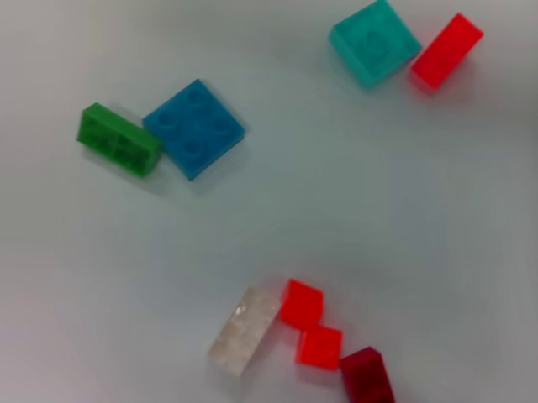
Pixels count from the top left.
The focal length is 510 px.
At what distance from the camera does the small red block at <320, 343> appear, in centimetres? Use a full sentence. The depth of the small red block at <320, 343> is 20.0 cm.
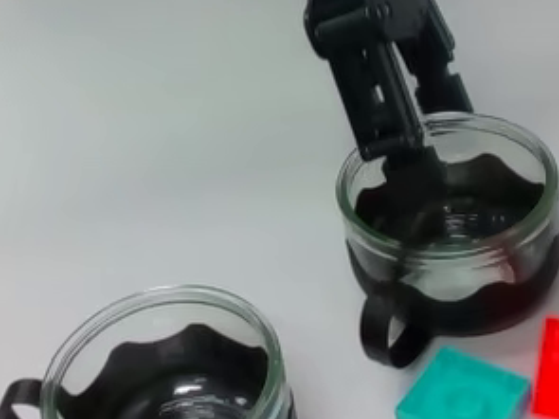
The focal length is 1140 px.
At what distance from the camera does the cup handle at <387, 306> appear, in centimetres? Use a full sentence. The depth of the cup handle at <387, 306> is 37.5 cm.
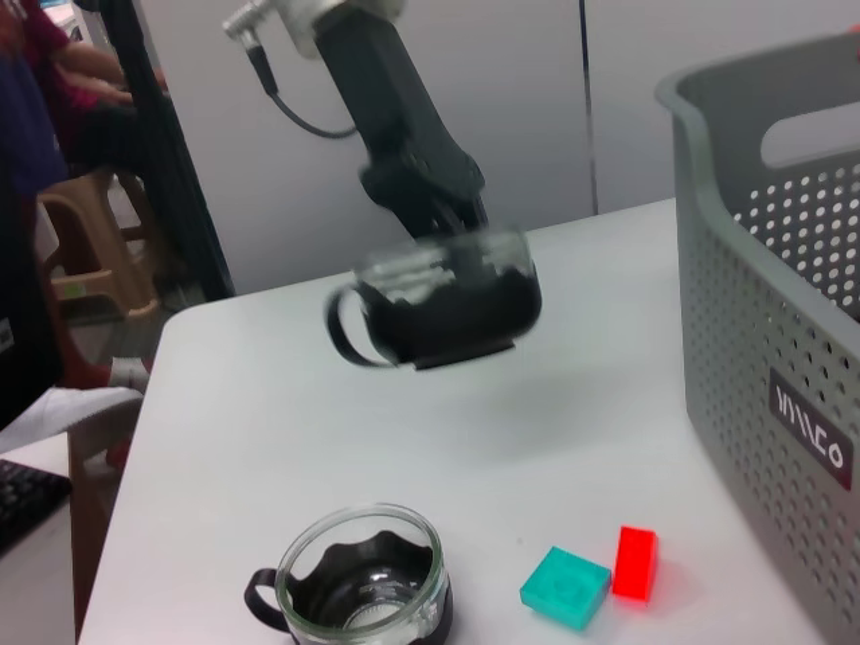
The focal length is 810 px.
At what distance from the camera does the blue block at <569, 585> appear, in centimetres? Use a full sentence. The depth of the blue block at <569, 585> is 37.4 cm.
